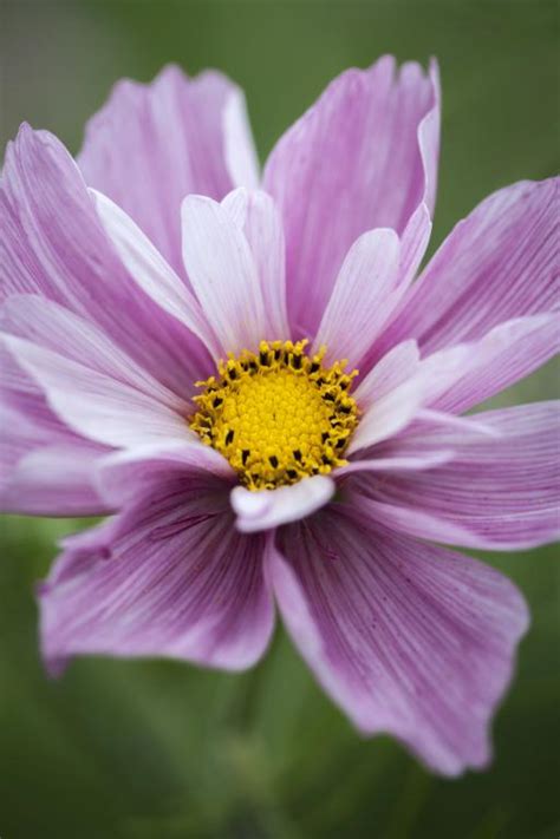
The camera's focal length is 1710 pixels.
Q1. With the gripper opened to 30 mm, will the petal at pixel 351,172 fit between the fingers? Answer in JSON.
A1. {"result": true}

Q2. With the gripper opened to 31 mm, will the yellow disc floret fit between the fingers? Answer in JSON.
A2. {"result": true}

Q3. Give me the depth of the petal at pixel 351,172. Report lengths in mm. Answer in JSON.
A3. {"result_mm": 168}

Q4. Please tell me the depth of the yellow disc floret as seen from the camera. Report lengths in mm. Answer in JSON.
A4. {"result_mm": 159}

